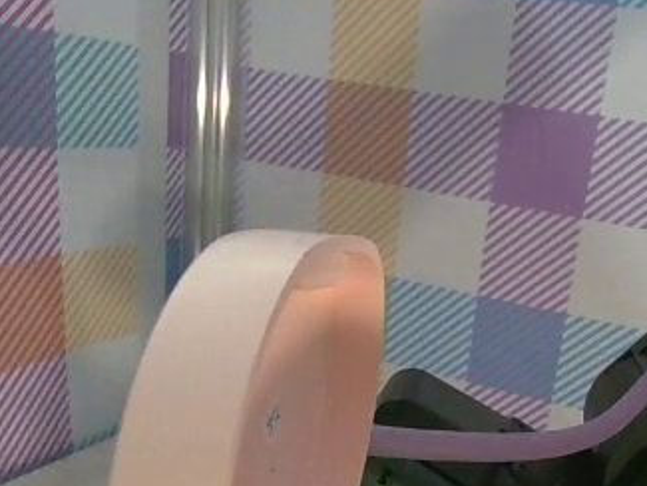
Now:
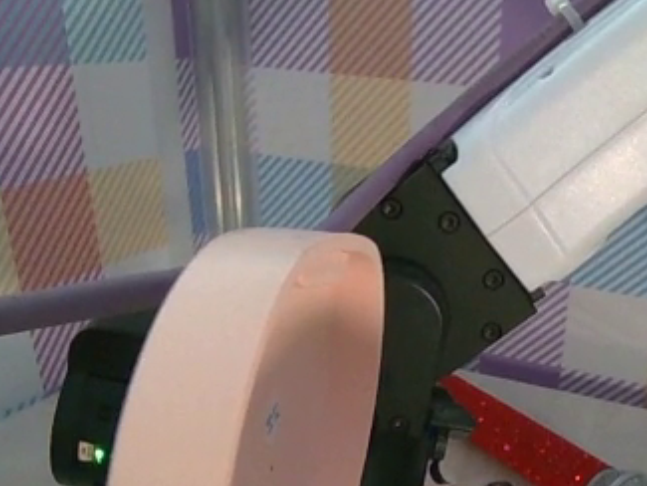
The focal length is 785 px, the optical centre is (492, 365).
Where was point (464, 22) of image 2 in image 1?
[462, 136]
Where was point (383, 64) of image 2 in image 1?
[376, 169]
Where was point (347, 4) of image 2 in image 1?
[345, 109]
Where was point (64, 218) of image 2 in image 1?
[31, 301]
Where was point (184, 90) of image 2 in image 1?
[172, 178]
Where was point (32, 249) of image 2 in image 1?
out of view
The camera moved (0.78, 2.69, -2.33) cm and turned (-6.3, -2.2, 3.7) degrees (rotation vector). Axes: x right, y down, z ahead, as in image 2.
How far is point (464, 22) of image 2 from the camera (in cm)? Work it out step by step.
In image 1: (462, 136)
Lens distortion: small
With the camera's turn undone = (462, 136) rotated by (6.3, 2.2, -3.7) degrees = (473, 41)
Parallax in y = 41 - 22 = 19 px
Pixels from centre = 41 - 365 = -324 px
Depth = (focal length * move down - pixels from centre * move ahead) / parallax = (785 * 2.69 - (-324) * (-2.33)) / 19 = (2111.65 - 754.92) / 19 = 1356.73 / 19 = 71.4 cm
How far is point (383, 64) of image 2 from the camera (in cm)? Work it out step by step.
In image 1: (376, 169)
Lens distortion: small
With the camera's turn undone = (376, 169) rotated by (6.3, 2.2, -3.7) degrees = (388, 83)
Parallax in y = 83 - 64 = 19 px
Pixels from centre = 83 - 365 = -282 px
Depth = (focal length * move down - pixels from centre * move ahead) / parallax = (785 * 2.69 - (-282) * (-2.33)) / 19 = (2111.65 - 657.06) / 19 = 1454.59 / 19 = 76.6 cm
